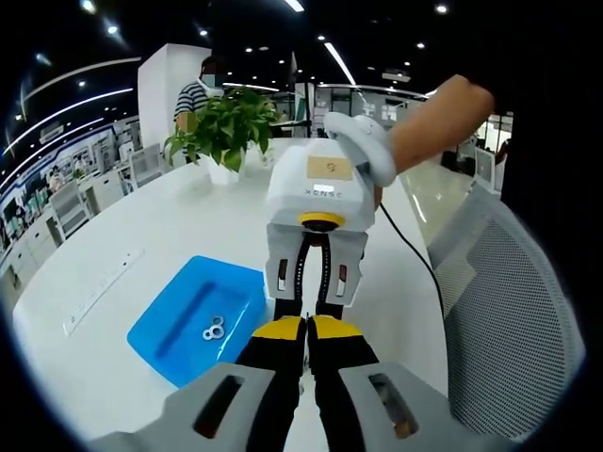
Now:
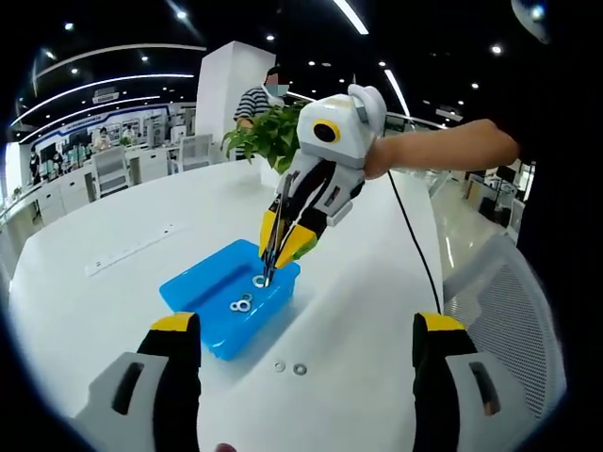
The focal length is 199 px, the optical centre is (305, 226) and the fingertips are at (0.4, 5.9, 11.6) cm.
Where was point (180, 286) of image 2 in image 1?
[146, 327]
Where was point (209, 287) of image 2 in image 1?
[177, 319]
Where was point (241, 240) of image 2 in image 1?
[197, 257]
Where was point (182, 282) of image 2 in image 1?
[147, 321]
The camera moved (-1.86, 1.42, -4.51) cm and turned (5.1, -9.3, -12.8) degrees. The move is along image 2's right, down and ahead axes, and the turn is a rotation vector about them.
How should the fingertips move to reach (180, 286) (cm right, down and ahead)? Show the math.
Match in image 1: (146, 327)
Lens distortion: too large to triangulate
Depth ≈ 22.5 cm
Right of the camera ≈ -17.1 cm
Down from the camera ≈ 8.2 cm
Offset = (right, down, depth) - fingertips = (-17.1, 8.2, 22.5) - (0.4, 5.9, 11.6) = (-17.5, 2.3, 10.9) cm
Between the fingers? no
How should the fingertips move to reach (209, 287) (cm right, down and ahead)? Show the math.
Match in image 1: (177, 319)
Lens distortion: too large to triangulate
Depth ≈ 27.3 cm
Right of the camera ≈ -14.8 cm
Down from the camera ≈ 9.5 cm
Offset = (right, down, depth) - fingertips = (-14.8, 9.5, 27.3) - (0.4, 5.9, 11.6) = (-15.2, 3.6, 15.7) cm
Between the fingers? no
